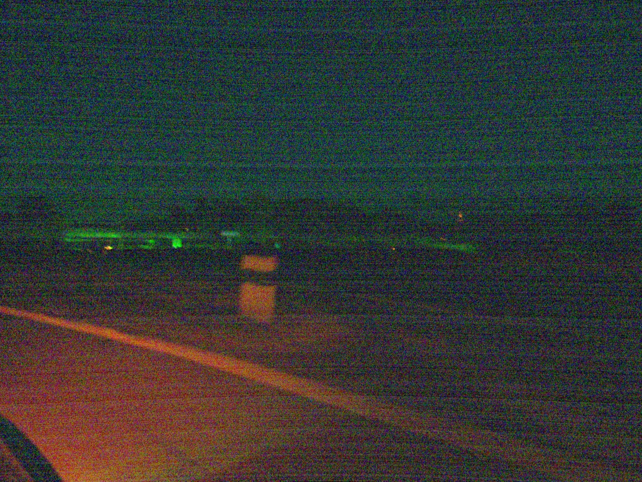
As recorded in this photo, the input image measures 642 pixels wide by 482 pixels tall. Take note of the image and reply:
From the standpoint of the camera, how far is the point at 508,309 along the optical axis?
7677mm

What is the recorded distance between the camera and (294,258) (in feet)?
99.8

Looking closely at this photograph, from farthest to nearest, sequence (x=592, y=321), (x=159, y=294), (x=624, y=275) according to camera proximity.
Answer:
(x=624, y=275) > (x=159, y=294) > (x=592, y=321)

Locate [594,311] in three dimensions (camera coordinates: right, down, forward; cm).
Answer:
(508, 127, 728)

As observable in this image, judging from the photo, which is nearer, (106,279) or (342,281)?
(342,281)

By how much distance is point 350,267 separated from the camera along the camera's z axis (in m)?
22.3

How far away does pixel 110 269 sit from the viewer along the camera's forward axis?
25178 millimetres

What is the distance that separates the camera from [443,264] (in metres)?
18.7

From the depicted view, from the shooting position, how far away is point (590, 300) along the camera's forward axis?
861 centimetres

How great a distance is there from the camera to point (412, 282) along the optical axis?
13.4m

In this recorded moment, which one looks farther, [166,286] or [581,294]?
[166,286]

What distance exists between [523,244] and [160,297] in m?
80.0

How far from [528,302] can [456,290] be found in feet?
7.91

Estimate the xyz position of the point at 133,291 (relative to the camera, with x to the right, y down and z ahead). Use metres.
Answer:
(-6.05, 1.57, 13.18)

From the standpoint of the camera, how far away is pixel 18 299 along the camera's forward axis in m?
10.2

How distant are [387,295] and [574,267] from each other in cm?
792

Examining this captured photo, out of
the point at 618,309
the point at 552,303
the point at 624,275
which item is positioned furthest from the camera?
the point at 624,275

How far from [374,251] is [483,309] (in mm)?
14975

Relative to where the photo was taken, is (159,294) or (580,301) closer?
(580,301)

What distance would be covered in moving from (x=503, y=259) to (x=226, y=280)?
1098cm

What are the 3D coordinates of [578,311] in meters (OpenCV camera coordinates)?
(4.87, 1.28, 7.40)

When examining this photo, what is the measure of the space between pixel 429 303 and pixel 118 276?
52.0 feet

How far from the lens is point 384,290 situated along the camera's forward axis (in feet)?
37.6
